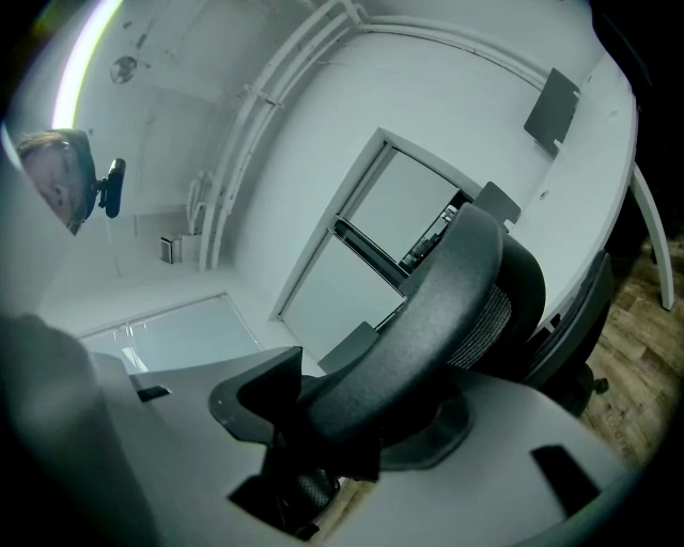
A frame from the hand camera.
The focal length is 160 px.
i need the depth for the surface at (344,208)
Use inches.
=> 48.8 inches from the camera.
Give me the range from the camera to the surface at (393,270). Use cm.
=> It's roughly 118.0 centimeters from the lens.
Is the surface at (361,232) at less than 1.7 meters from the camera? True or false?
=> True.
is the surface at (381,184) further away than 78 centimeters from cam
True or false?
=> True.
